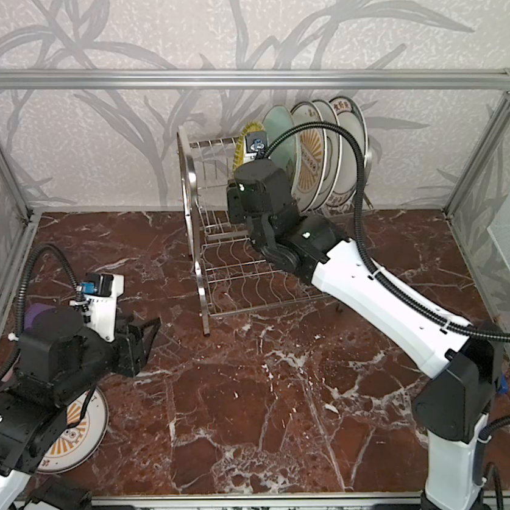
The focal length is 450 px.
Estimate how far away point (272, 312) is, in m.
1.04
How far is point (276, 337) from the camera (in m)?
1.00
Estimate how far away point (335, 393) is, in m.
0.91
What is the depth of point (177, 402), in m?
0.90
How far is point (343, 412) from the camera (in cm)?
88.6
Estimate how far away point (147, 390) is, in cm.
91.7
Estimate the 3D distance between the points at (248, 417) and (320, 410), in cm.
14.3
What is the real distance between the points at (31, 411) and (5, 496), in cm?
8.2
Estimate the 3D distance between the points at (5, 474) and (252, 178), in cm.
42.8
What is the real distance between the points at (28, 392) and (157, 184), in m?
0.78
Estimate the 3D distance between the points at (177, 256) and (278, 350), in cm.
34.8
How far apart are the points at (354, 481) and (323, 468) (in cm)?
5.6
